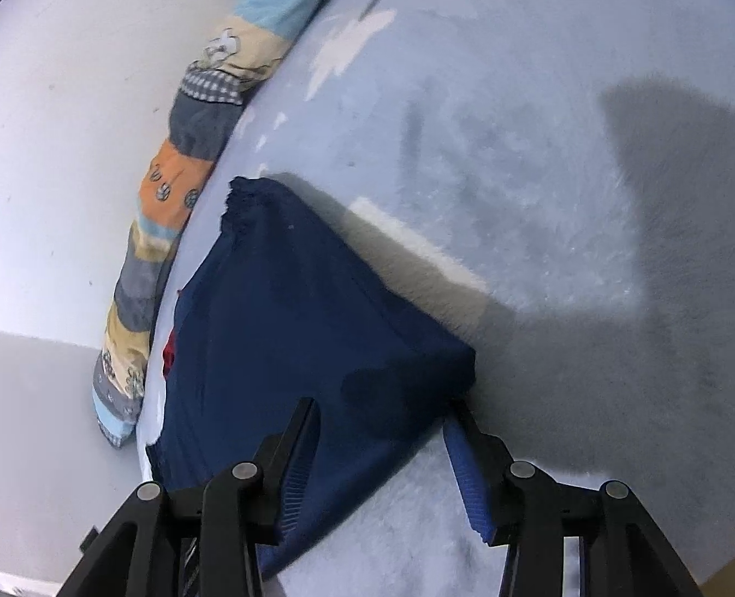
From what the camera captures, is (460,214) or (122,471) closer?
(460,214)

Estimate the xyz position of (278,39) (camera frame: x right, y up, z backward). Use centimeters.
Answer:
(-15.0, 43.5, -42.3)

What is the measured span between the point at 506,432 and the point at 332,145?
0.712 feet

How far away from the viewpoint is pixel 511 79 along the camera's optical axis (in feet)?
0.415

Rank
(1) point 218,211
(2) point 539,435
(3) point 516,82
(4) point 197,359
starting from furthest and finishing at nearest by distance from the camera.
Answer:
(1) point 218,211 > (4) point 197,359 > (3) point 516,82 > (2) point 539,435

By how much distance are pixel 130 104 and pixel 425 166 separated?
1148 millimetres

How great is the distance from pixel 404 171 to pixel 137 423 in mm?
1198

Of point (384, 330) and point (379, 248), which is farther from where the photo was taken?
point (379, 248)

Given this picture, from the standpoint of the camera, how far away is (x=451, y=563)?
10.4 cm

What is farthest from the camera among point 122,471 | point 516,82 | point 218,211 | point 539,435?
point 122,471

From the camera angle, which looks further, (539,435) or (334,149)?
(334,149)

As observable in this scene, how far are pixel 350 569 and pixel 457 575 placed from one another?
6.6 centimetres

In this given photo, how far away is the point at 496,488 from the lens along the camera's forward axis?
0.067m

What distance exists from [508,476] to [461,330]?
65 mm

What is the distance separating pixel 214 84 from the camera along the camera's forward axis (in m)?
0.445

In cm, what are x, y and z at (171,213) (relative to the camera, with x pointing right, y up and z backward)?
(-40.1, 17.9, -59.1)

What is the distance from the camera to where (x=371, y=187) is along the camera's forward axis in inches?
7.26

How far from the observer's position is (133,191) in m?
0.931

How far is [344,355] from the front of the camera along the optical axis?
15.5cm

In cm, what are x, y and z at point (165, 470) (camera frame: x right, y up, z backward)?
(-30.2, -24.7, -38.2)

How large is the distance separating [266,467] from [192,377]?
0.277 meters

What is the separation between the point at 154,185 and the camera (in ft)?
1.855

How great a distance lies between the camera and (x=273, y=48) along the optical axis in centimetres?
43.3
